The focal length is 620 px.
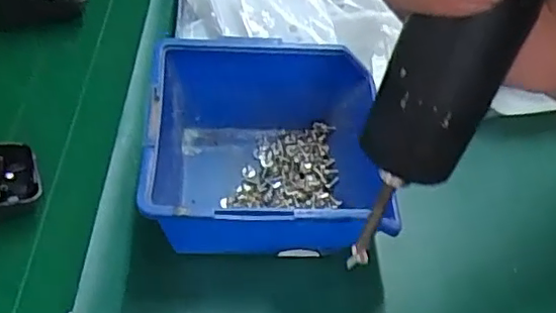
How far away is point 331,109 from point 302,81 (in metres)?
0.026

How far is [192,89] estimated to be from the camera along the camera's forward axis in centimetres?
35.1

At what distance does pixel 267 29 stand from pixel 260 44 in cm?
2.4

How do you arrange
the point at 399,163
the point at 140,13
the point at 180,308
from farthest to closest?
the point at 140,13 → the point at 180,308 → the point at 399,163

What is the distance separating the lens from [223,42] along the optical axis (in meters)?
0.331

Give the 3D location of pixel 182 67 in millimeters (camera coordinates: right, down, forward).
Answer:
(-53, -50, 341)

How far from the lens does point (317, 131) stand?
367 mm

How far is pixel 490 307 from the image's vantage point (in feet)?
1.052

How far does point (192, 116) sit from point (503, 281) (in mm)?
196

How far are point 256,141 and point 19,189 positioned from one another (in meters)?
0.136

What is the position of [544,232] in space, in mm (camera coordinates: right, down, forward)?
(145, 42, 337)

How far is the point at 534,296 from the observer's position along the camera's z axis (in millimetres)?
326

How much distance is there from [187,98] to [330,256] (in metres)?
0.122

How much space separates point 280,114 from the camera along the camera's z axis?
1.203 feet

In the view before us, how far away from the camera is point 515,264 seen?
0.330m

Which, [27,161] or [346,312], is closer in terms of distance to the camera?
[346,312]

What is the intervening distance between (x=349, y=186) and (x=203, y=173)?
8.2 centimetres

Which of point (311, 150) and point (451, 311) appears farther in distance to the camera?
point (311, 150)

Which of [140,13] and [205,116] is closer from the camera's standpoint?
[205,116]

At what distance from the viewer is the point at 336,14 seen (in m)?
0.370

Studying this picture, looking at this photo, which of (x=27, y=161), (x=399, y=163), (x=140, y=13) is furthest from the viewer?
(x=140, y=13)

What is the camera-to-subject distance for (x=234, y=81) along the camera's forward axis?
350 mm

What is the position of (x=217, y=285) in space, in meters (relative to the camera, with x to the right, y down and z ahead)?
(-0.031, 0.066, 0.315)
